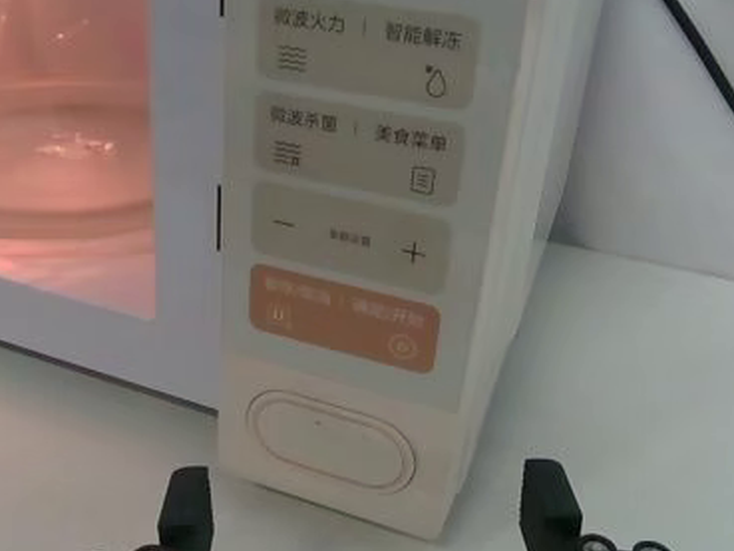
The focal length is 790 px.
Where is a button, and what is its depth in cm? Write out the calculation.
Location: (331, 444)
Edges: (249, 413), (415, 471)
Span in pixels = sqrt((415 - 249)^2 + (471 - 413)^2) = 176 px
Real span: about 5.7 cm
Depth = focal length * real span / span in pixels = 790 * 5.7 / 176 = 25.6 cm
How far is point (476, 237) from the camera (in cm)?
20.7
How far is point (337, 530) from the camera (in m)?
0.27
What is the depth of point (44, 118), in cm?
49.6
